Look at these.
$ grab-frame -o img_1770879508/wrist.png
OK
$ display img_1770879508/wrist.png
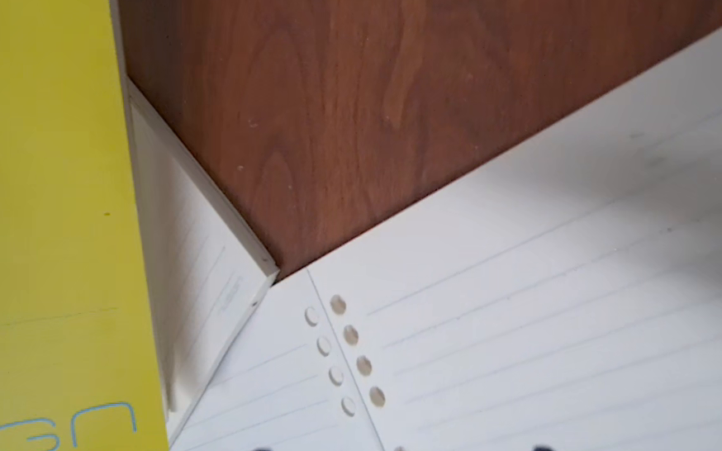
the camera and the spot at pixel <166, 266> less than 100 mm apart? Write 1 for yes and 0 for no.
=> 0
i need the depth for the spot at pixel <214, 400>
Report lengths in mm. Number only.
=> 225
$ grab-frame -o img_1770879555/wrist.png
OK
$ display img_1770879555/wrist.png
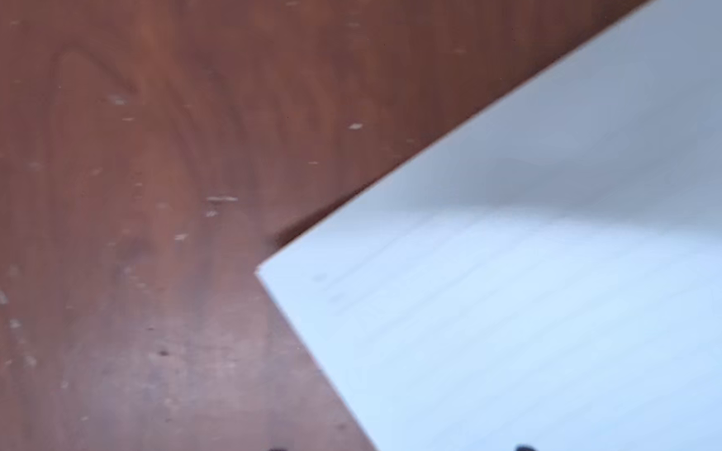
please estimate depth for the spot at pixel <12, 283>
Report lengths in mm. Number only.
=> 165
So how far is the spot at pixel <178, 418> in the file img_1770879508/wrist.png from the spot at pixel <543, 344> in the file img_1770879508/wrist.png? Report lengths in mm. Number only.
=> 160
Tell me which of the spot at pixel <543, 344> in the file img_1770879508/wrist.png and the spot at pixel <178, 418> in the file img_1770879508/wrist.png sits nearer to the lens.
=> spot at pixel <543, 344> in the file img_1770879508/wrist.png
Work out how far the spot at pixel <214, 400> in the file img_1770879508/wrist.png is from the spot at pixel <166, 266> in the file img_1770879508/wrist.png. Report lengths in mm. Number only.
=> 51
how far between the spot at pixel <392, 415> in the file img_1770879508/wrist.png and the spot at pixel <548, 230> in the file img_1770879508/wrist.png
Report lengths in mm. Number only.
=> 76
